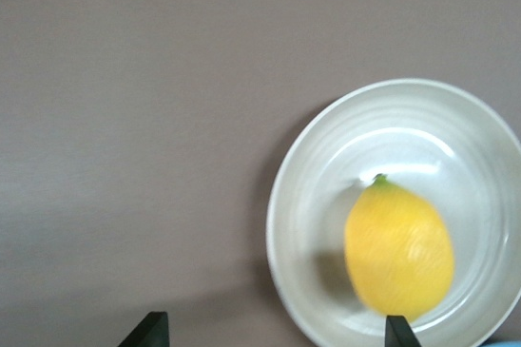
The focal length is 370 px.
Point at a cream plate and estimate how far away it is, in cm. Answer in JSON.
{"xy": [423, 132], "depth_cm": 26.1}
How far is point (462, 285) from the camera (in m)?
0.272
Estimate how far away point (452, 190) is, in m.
0.271
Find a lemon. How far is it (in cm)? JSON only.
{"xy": [397, 243], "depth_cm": 21.0}
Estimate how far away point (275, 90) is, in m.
0.250
